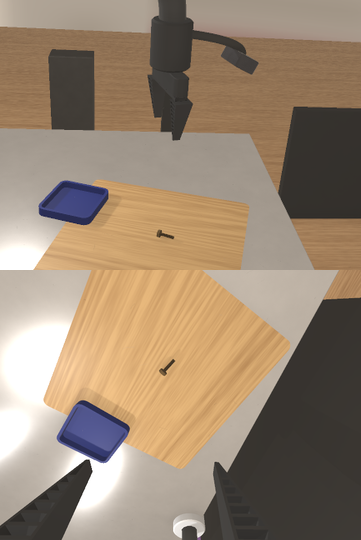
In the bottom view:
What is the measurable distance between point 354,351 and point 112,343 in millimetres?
663

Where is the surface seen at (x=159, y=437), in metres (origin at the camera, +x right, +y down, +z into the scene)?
(-0.045, 0.071, 0.422)

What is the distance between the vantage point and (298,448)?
2.202ft

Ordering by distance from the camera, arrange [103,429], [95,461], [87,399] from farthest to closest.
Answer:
1. [95,461]
2. [103,429]
3. [87,399]

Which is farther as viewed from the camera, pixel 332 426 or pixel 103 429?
pixel 332 426

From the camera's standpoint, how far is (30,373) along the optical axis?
0.356 meters

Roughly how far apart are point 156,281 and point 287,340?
233 mm

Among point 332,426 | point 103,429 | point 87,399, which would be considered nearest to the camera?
point 87,399

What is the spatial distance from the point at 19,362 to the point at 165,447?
31.6 cm

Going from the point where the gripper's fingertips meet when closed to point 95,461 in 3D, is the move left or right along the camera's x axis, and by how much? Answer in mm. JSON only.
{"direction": "left", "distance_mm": 176}

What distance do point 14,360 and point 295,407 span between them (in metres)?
0.830

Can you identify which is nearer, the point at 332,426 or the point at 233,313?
the point at 233,313

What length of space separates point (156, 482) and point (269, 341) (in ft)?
1.306

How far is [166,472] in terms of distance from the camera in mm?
468

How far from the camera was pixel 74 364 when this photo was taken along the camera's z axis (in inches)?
13.69

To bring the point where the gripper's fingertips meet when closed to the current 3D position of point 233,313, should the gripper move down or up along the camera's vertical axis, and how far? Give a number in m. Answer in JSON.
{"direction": "up", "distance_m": 0.194}

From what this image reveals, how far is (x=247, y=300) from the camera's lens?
0.304m

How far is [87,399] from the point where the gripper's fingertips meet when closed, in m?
0.289

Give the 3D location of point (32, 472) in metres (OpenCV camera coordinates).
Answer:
(-0.353, 0.163, 0.467)

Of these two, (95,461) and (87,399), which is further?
(95,461)

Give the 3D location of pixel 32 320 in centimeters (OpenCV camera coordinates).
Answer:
(-23.9, -13.7, 31.6)

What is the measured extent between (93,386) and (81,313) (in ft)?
0.407

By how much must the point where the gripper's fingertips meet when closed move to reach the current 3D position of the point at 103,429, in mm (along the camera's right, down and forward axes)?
(-139, 6, 263)

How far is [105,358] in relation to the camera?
343 millimetres

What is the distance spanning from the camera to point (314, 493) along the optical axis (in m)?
0.573

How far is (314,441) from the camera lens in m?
0.619

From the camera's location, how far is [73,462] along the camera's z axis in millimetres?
454
